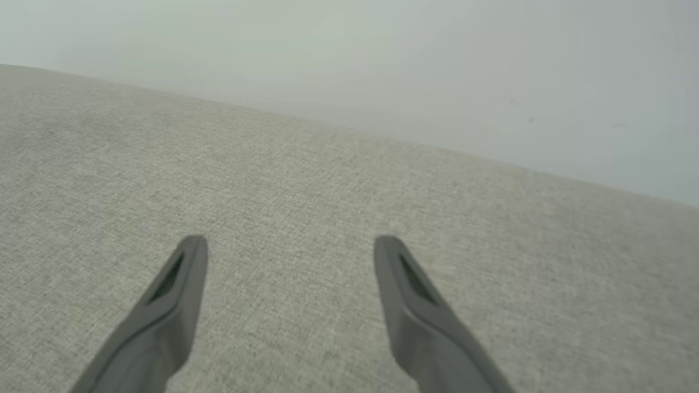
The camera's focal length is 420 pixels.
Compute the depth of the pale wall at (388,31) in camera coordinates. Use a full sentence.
The distance from the camera to the pale wall at (388,31) is 44.3 cm.
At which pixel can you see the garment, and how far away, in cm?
I can't find the garment in this picture.
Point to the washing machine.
No washing machine in view, so I can't say.
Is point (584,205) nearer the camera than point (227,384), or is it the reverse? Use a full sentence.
Checking point (584,205) against point (227,384), the one with less depth is point (227,384).
